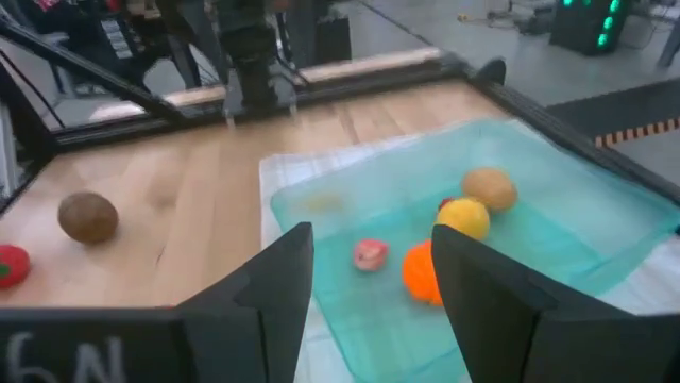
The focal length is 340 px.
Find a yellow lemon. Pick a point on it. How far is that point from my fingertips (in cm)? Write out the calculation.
Where the fingertips would meet: at (372, 246), depth ≈ 10.9 cm
Yellow lemon: at (463, 214), depth ≈ 29.9 cm
Forward = object depth - fingertip depth = 29.9 - 10.9 = 19.0 cm
Right of the fingertips ≈ 9.8 cm
Down from the fingertips ≈ 0.5 cm
Distance = √(forward² + right² + down²) = √(19.0² + 9.8² + 0.5²) = 21.4 cm
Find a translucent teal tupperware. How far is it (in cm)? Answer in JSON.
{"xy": [587, 222], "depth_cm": 30.8}
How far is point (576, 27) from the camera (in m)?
2.62
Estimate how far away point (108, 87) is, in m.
0.52
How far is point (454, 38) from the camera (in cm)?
321.8
